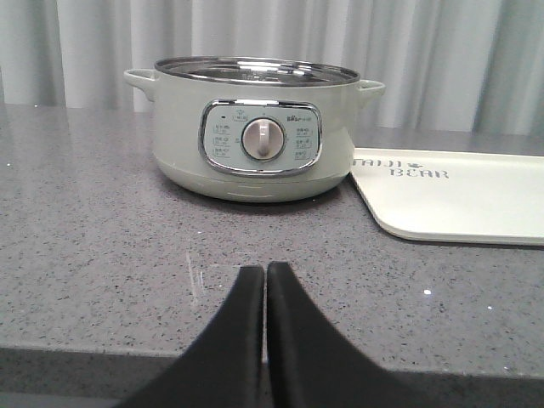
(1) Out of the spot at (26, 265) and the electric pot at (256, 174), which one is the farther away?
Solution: The electric pot at (256, 174)
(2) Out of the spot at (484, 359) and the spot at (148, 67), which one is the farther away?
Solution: The spot at (148, 67)
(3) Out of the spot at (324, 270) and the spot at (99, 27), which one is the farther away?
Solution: The spot at (99, 27)
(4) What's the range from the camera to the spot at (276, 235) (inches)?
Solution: About 15.6 inches
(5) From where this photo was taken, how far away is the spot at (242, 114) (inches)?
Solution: About 15.3 inches
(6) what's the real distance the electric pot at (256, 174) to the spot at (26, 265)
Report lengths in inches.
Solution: About 8.1 inches
